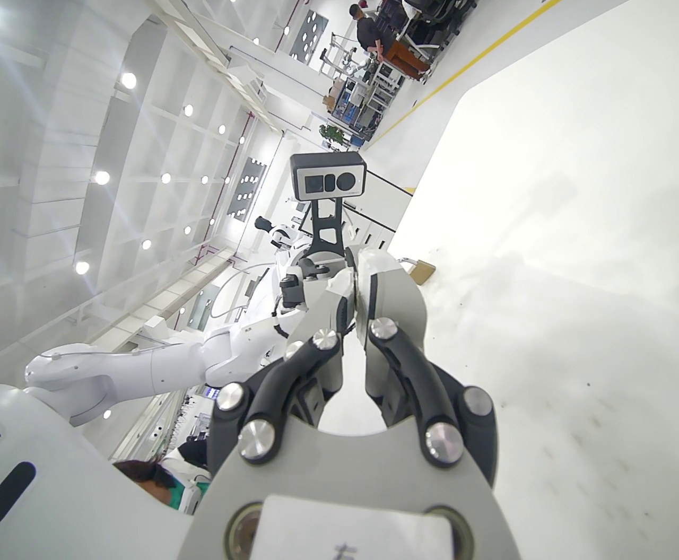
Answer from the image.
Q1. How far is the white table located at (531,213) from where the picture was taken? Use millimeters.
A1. 284 mm.

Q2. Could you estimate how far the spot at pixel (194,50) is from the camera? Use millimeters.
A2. 3751 mm.

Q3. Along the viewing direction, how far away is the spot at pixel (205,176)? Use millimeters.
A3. 5539 mm.

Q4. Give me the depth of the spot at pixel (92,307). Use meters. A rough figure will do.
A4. 3.81 m.

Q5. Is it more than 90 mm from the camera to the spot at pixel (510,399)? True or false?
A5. True.

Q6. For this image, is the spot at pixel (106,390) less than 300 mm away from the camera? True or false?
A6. False.

